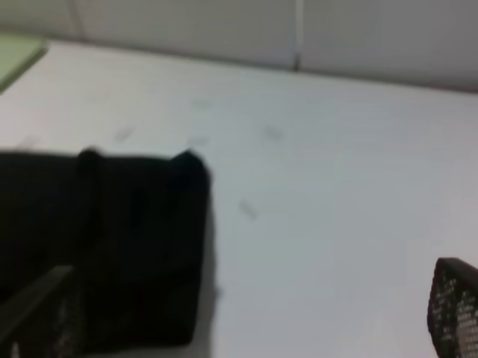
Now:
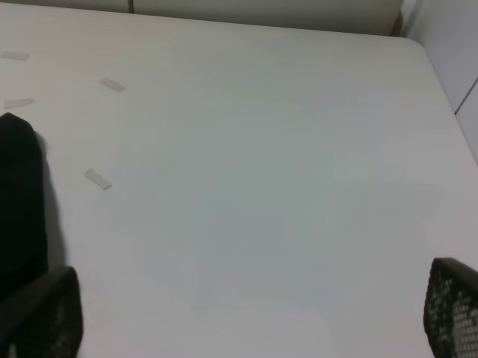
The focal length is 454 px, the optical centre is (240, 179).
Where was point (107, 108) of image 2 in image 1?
[264, 151]
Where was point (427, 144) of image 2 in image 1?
out of view
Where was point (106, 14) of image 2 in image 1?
[275, 71]
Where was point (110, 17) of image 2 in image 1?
[278, 73]
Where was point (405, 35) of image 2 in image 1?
out of view
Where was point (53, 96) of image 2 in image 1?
[223, 138]
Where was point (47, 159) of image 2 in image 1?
[212, 189]
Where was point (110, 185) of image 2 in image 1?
[257, 216]
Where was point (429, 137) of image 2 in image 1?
out of view
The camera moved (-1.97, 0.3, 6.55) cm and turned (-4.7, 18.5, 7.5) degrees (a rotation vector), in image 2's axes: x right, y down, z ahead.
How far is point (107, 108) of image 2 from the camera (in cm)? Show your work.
Match in image 1: (264, 151)
Lens distortion: small
Without the rotation = (264, 151) rotated by (4.7, -18.5, -7.5) degrees = (108, 118)
Disparity in y = 118 - 108 = 10 px
Pixels from centre = 118 - 179 = -61 px
Depth = (focal length * move down - pixels from centre * move ahead) / disparity = (454 * 0.3 - (-61) * 6.55) / 10 = (136.2 - (-399.55)) / 10 = 535.75 / 10 = 53.6 cm
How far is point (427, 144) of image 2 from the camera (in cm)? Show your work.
Match in image 1: out of view, so can't triangulate
Depth ≈ 54.6 cm
